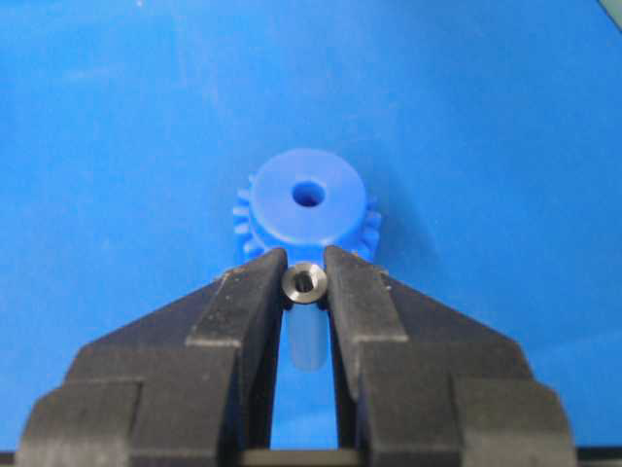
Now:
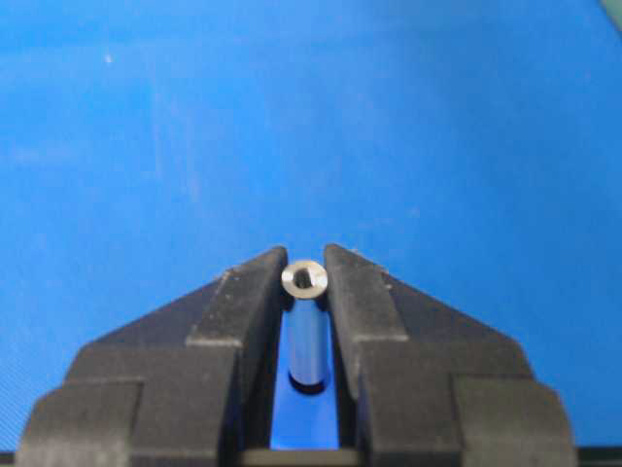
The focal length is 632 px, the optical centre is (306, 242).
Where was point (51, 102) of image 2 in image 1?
[92, 35]
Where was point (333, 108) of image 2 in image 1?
[326, 34]
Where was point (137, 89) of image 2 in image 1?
[163, 24]
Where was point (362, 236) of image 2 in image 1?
[350, 129]
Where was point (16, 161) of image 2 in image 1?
[66, 78]
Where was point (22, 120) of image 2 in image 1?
[70, 49]
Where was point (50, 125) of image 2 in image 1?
[92, 52]
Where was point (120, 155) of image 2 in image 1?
[151, 73]
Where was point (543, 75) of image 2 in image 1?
out of view
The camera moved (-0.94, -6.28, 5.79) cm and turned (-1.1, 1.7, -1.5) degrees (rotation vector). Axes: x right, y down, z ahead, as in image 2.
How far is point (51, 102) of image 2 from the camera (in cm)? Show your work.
In image 1: (92, 35)
Lens distortion: small
With the camera's turn undone = (92, 35) rotated by (1.1, -1.7, 1.5) degrees = (75, 13)
Shift in y = 13 - 102 = -89 px
Pixels from centre = 13 - 242 = -229 px
Depth = (focal length * move down - pixels from centre * move ahead) / shift = (632 * (-6.28) - (-229) * 5.79) / (-89) = (-3968.96 - (-1325.91)) / (-89) = -2643.05 / (-89) = 29.7 cm
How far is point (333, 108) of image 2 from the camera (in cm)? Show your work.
In image 1: (326, 34)
Lens distortion: small
With the camera's turn undone = (326, 34) rotated by (1.1, -1.7, 1.5) degrees = (313, 21)
Shift in y = 21 - 108 = -87 px
Pixels from centre = 21 - 242 = -221 px
Depth = (focal length * move down - pixels from centre * move ahead) / shift = (632 * (-6.28) - (-221) * 5.79) / (-87) = (-3968.96 - (-1279.59)) / (-87) = -2689.37 / (-87) = 30.9 cm
